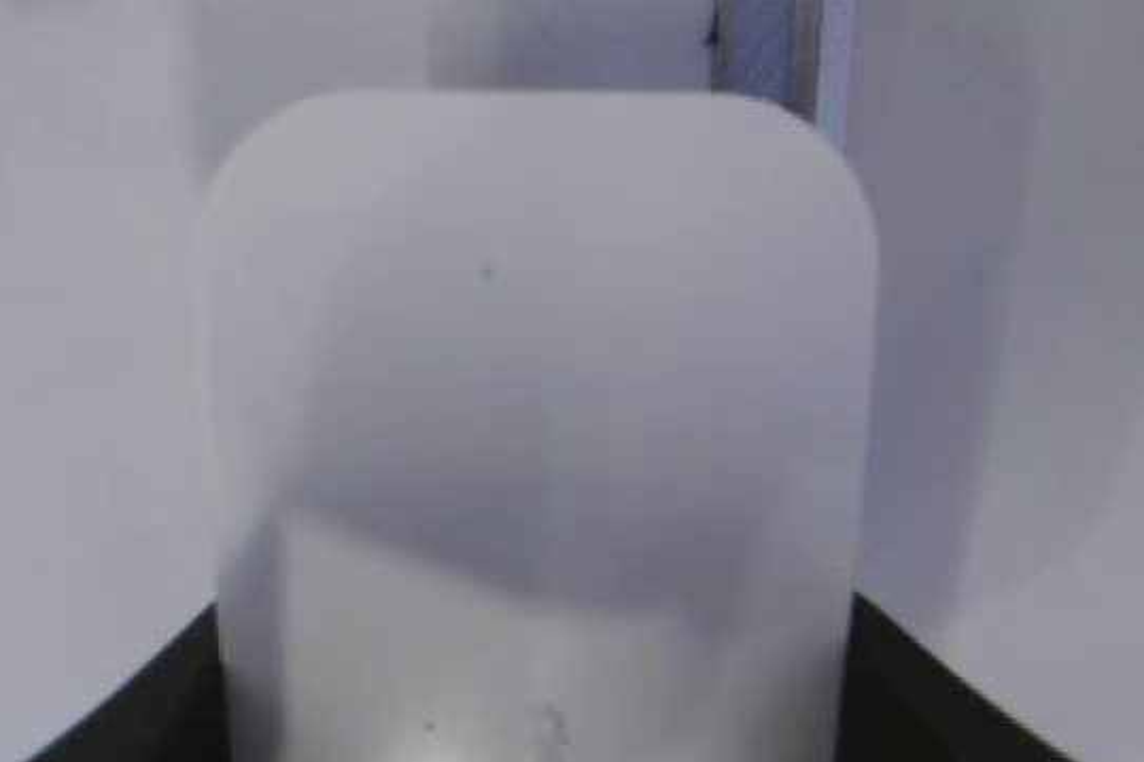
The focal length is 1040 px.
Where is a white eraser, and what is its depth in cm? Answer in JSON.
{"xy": [531, 389], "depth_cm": 9.5}
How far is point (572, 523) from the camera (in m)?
0.10
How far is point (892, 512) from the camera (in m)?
0.17
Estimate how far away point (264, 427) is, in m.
0.10
